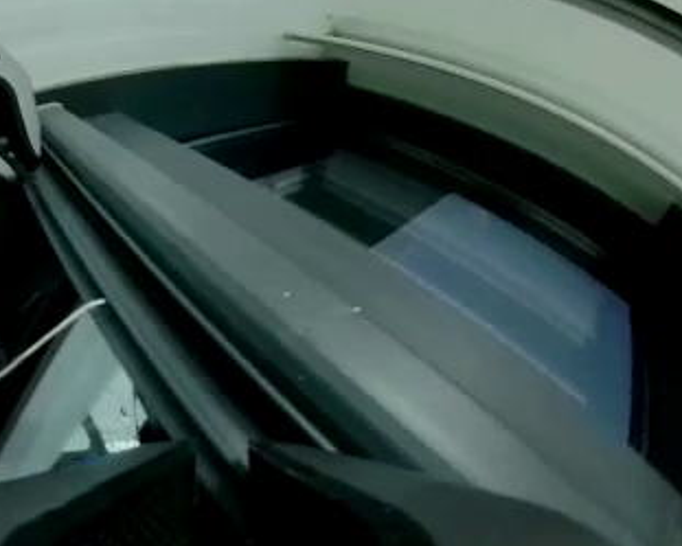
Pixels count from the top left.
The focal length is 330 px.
> What's the z-distance of the bar near 121,288 from the camera in inches? A rough figure will do.
Estimated at 5 inches.
> Which one is closer to the lens, the spot at pixel 23,119 or the spot at pixel 266,121, in this image?
The spot at pixel 23,119 is the nearer one.
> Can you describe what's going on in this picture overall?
This is a tilted close-up of some dark structure, with a long grey bar running diagonally across the view. Behind it is a dark recess with a bluish, glossy panel, and pale surfaces curve along the top. Two dark shapes, probably the gripper's fingers, poke in at the bottom.
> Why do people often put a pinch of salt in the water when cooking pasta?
Salting the water seasons the pasta as it cooks, so it tastes less bland.
> How far from the camera would you say the spot at pixel 461,433 is in inches? A rough figure will do.
That's 4 inches.
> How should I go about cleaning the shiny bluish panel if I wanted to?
Wipe it gently with a soft, dry cloth and avoid pressing hard, since a glossy surface like that could scratch.
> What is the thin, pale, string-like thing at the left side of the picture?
It looks like a thin cord or cable, though only a short stretch of it is in view.
